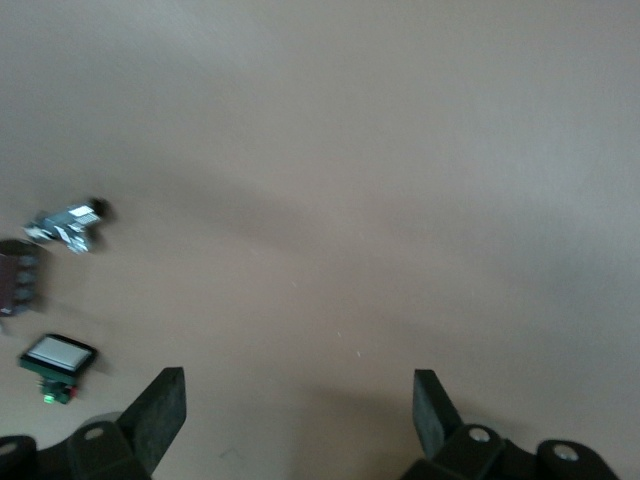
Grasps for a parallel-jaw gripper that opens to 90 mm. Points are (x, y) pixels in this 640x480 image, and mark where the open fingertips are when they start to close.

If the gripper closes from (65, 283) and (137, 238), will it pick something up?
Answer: No

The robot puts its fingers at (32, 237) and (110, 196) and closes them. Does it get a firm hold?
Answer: Yes

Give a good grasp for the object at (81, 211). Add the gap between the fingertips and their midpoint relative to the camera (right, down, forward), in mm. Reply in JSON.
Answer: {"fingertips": [[59, 197], [95, 260]], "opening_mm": 57, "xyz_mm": [-200, -12, 314]}

